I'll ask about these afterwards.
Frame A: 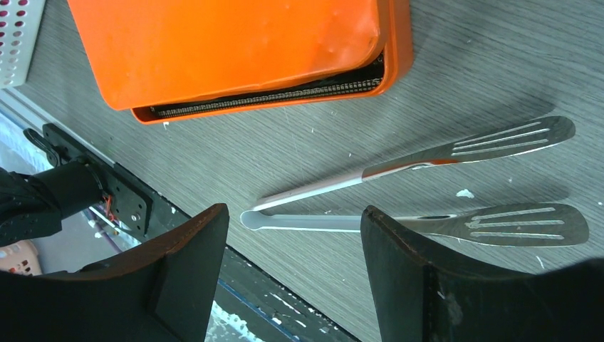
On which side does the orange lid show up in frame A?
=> left
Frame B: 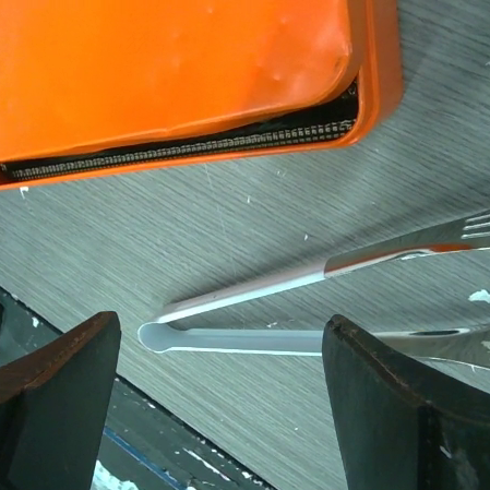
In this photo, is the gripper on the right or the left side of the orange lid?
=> right
